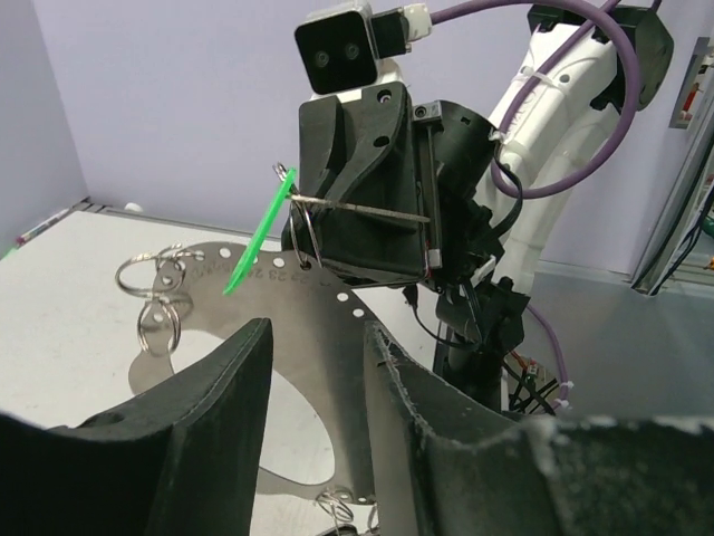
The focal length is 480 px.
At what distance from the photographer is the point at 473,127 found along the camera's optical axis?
0.32 metres

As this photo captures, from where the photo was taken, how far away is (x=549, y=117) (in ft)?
1.27

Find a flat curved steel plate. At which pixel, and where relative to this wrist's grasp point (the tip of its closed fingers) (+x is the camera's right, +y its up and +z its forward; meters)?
(315, 302), offset (-0.001, 0.007, 0.011)

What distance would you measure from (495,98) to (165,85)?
543mm

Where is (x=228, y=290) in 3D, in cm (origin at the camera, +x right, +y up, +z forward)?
(-4.5, -0.8, 16.7)

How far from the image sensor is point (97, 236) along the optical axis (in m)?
0.83

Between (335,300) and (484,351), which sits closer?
(335,300)

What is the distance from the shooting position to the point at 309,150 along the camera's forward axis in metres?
0.24

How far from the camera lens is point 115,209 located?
944mm

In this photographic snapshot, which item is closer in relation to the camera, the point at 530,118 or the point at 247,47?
the point at 530,118

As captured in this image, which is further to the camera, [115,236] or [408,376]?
[115,236]

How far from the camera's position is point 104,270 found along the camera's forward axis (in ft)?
2.44

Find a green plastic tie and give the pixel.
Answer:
(259, 229)

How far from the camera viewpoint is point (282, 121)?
2.619 feet

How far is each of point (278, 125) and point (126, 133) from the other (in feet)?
1.01

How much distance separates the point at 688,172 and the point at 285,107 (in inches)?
23.19

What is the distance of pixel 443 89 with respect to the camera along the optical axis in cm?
71.9

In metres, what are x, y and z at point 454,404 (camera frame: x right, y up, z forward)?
(0.016, -0.023, 0.083)

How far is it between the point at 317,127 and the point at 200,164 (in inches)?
27.39
